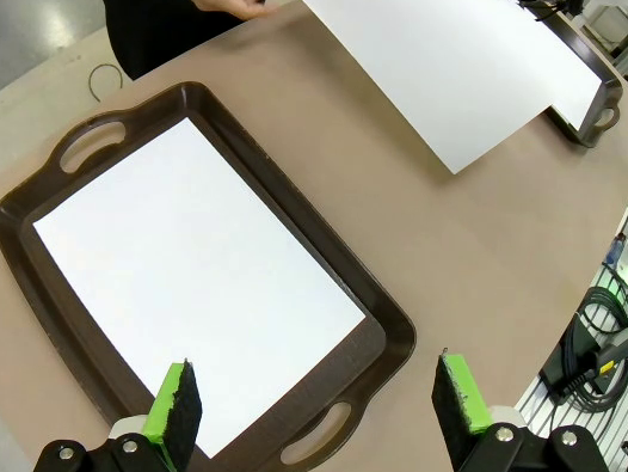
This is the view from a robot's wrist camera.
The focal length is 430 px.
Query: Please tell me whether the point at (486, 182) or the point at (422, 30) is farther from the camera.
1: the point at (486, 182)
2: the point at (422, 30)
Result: 1
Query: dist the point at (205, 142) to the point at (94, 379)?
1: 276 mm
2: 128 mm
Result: 1
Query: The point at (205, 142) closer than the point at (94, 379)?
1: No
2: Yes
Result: 1
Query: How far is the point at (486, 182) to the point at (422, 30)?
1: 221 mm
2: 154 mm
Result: 1
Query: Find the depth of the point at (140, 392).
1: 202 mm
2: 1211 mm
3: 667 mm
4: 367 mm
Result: 4
